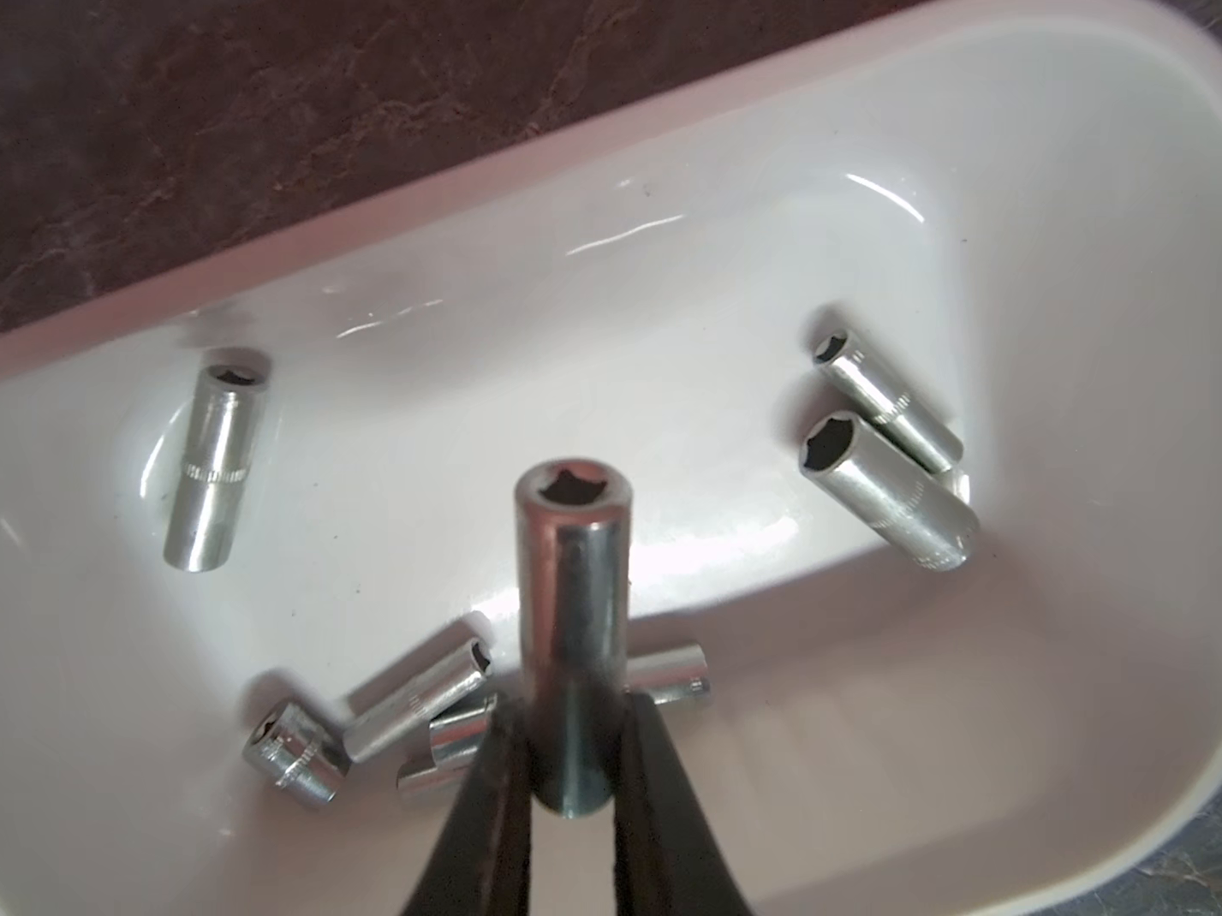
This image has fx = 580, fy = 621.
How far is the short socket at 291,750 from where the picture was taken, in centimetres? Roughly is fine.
17 cm.

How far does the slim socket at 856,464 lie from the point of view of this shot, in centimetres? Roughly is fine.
14 cm.

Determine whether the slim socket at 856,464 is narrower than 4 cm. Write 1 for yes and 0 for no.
1

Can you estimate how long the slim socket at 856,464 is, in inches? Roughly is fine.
2 in.

